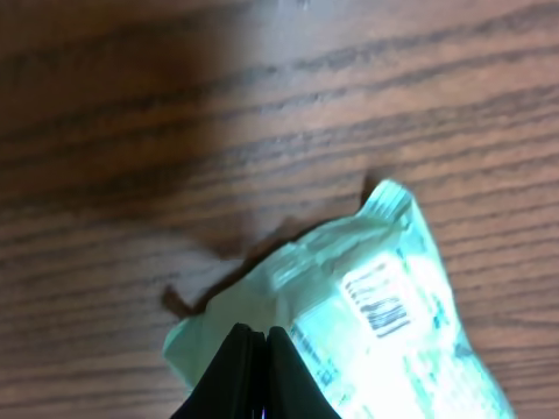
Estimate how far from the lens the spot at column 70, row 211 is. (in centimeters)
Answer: 9.6 centimeters.
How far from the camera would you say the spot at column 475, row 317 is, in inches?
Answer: 5.5 inches.
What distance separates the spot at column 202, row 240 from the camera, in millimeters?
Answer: 106 millimeters.
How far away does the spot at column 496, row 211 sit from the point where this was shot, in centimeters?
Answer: 12.3 centimeters.
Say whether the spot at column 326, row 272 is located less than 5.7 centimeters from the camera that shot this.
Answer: Nope.
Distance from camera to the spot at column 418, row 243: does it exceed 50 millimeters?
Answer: Yep.
